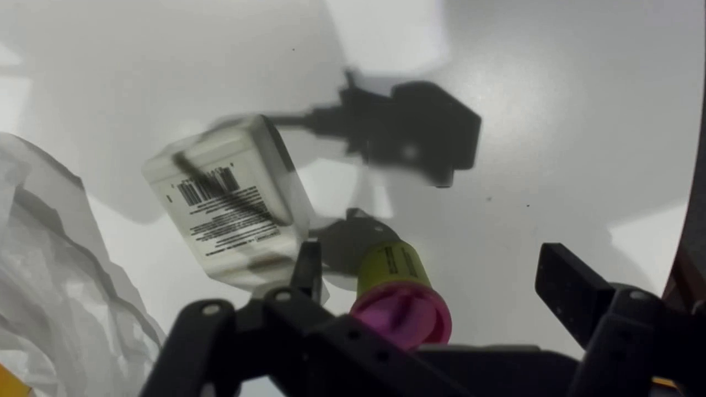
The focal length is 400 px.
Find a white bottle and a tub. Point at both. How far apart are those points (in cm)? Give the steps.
White bottle: pixel (225, 215), depth: about 19.3 cm
Tub: pixel (392, 267), depth: about 21.7 cm
Difference across the image: about 8.7 cm
Depth difference = 21.7 - 19.3 = 2.4 cm
Distance = sqrt(difference across the image^2 + depth difference^2) = sqrt(8.7^2 + 2.4^2) = 9.0 cm
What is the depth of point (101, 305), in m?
0.230
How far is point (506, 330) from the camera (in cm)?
27.9
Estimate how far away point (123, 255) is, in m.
0.247
